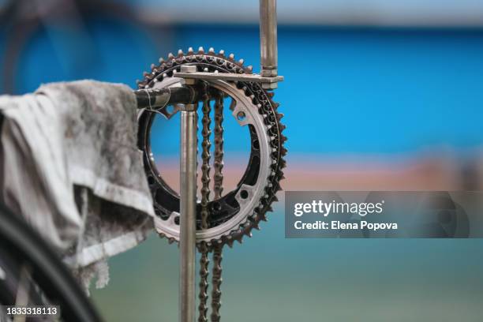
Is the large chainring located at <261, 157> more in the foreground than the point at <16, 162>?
No.
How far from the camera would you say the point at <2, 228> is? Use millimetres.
926 millimetres, roughly.
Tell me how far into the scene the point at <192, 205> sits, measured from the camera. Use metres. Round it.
Depth: 1.37 metres.
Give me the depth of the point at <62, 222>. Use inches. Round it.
41 inches, roughly.
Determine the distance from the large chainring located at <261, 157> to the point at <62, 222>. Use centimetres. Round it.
About 36 centimetres, straight-line.
